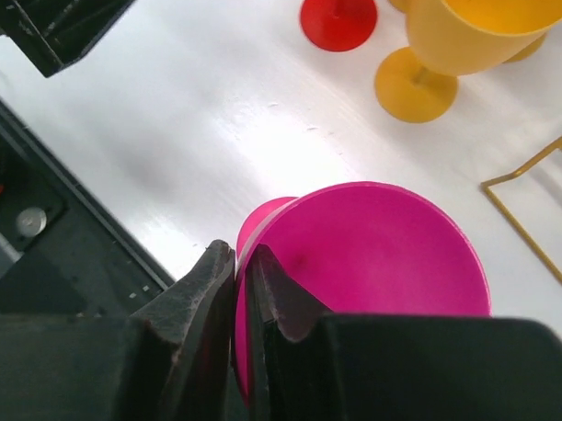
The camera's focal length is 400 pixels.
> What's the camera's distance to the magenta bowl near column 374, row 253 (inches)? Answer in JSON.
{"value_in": 6.5}
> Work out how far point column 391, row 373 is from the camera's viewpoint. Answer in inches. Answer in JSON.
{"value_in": 1.3}
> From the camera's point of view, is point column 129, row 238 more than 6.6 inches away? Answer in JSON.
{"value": true}
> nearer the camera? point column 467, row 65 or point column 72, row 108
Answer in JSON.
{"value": "point column 467, row 65"}
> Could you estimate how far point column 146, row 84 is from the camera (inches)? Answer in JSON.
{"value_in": 15.4}
